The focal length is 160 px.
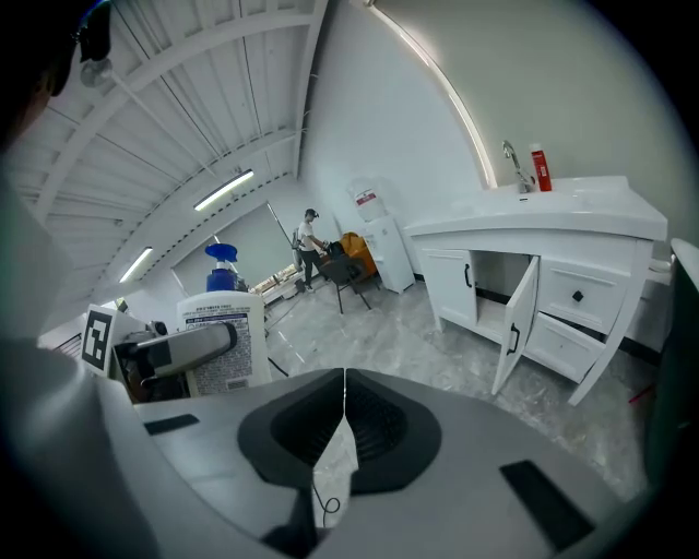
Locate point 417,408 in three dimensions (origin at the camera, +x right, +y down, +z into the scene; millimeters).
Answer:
(29, 52, 57)

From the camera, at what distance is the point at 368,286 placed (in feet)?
7.952

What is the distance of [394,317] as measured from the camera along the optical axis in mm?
1548

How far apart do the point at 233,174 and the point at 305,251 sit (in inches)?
85.74

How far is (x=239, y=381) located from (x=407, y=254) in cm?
194.1

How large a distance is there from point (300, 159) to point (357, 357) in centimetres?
403.5

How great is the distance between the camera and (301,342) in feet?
6.351

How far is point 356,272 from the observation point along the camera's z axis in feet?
6.329

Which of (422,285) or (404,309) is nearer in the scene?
(404,309)

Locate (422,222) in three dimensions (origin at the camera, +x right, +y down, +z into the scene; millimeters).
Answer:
(394, -335, 797)

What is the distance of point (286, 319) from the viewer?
2.852 meters

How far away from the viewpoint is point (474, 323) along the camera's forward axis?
0.764 metres

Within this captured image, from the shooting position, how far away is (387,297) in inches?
76.02

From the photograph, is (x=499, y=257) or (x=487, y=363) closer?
(x=487, y=363)

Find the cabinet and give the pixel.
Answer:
[567, 289]

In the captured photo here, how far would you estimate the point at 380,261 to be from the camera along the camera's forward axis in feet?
6.038

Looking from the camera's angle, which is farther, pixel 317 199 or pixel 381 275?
pixel 317 199

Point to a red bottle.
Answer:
[538,166]

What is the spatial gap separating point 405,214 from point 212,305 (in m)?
1.713
